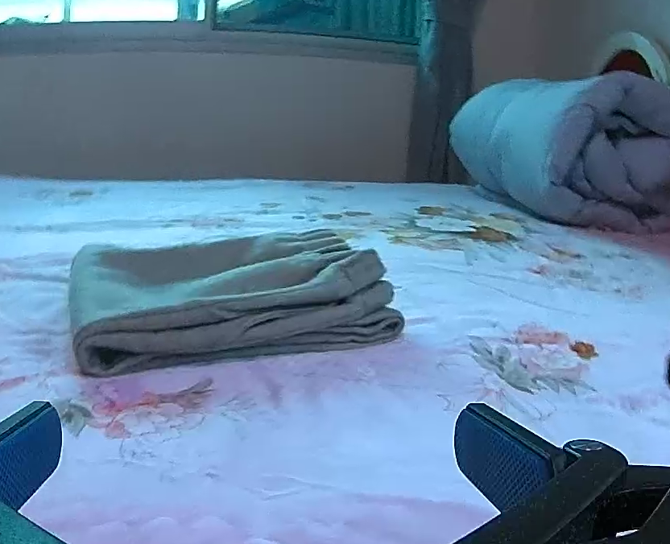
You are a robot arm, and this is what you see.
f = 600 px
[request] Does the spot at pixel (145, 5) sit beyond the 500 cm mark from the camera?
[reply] no
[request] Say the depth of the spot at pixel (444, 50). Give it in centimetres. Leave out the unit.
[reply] 195
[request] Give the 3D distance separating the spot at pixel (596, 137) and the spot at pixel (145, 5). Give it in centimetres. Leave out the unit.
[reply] 153
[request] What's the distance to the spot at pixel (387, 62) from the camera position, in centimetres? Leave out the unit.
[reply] 201
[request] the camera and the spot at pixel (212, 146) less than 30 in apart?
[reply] no
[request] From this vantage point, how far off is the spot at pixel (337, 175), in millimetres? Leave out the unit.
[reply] 2048
